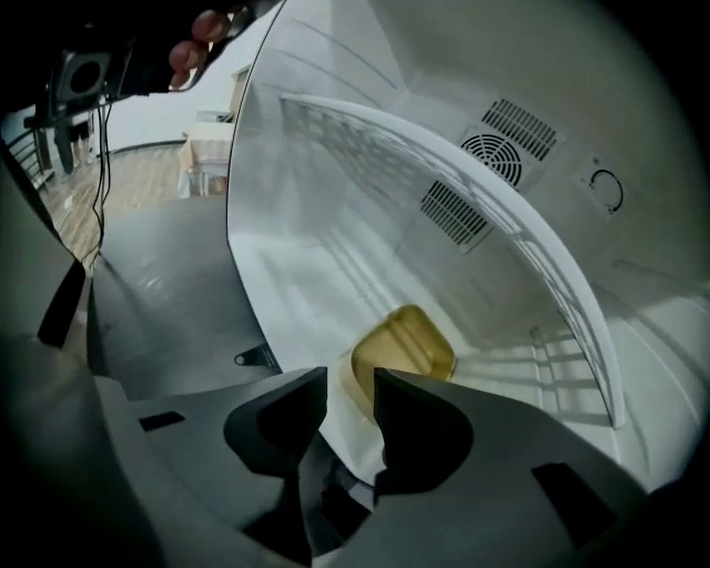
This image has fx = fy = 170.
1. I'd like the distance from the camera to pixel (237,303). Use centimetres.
Judging by eye, pixel (237,303) is 23.4 cm from the camera.
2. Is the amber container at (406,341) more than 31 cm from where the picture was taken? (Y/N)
N.
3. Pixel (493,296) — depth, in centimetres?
From where the picture was taken, pixel (493,296) is about 17.7 cm away.
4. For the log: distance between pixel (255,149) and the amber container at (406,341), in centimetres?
The distance of pixel (255,149) from the amber container at (406,341) is about 34.5 cm.
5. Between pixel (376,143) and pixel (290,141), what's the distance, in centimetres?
In the real scene, pixel (376,143) and pixel (290,141) are separated by 14.1 cm, point to point.
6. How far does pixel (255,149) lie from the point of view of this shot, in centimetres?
Looking through the camera, pixel (255,149) is about 15.7 cm away.
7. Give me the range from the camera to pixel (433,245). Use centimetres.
The distance from the camera to pixel (433,245) is 22.3 cm.
